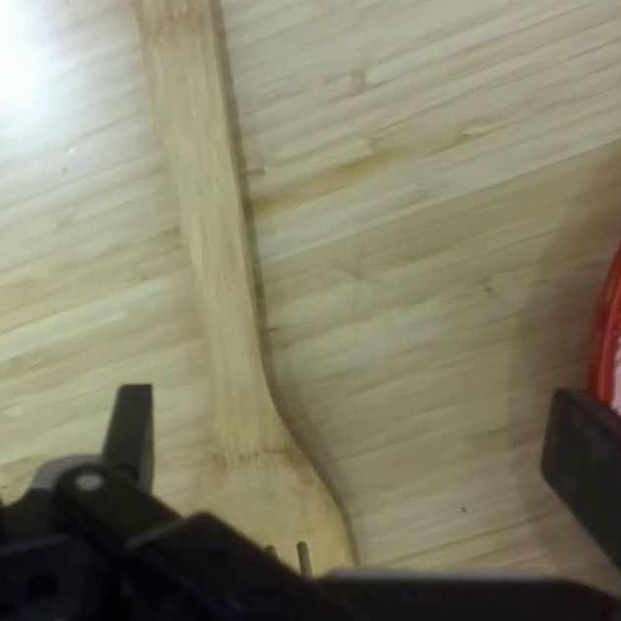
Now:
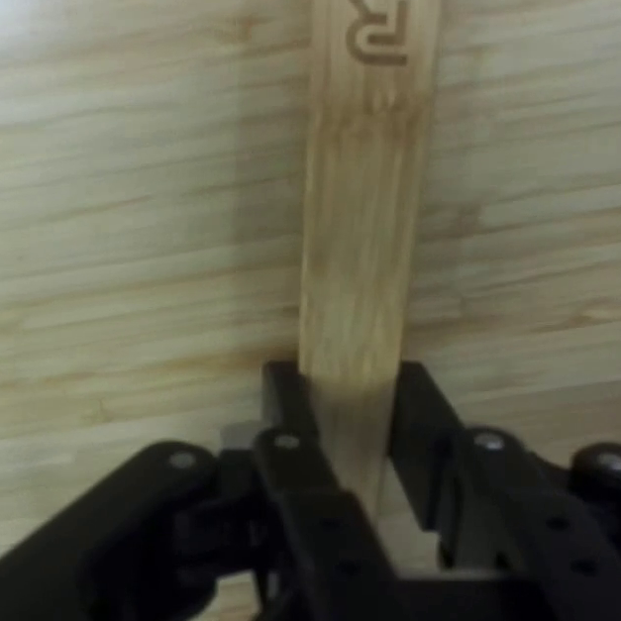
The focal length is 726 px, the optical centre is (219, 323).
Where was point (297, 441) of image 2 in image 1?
on the gripper
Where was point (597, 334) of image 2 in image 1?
[479, 146]
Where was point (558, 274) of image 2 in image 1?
[435, 107]
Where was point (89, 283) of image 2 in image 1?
[111, 180]
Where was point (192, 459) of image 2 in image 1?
on the gripper
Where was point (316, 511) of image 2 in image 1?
on the gripper
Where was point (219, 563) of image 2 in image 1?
on the gripper
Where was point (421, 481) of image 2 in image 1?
on the gripper
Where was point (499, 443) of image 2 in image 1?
on the gripper
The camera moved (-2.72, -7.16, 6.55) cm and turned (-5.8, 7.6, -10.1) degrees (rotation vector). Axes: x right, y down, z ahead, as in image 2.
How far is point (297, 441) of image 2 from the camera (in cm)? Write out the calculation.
In image 1: it moves with the camera, so can't triangulate
Estimated depth ≈ 12.8 cm
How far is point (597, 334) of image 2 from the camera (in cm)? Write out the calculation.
In image 1: (479, 146)
Lens distortion: small
Corrected for the turn = (479, 146) rotated by (5.8, -7.6, 10.1) degrees = (413, 115)
Shift in y = 115 − 334 = -219 px
Pixels from centre = 115 − 323 = -208 px
Depth = (focal length × move down − pixels from centre × move ahead) ÷ shift = (726 × (-7.16) − (-208) × 6.55) ÷ (-219) = (-5198.16 − (-1362.4)) ÷ (-219) = -3835.76 ÷ (-219) = 17.5 cm
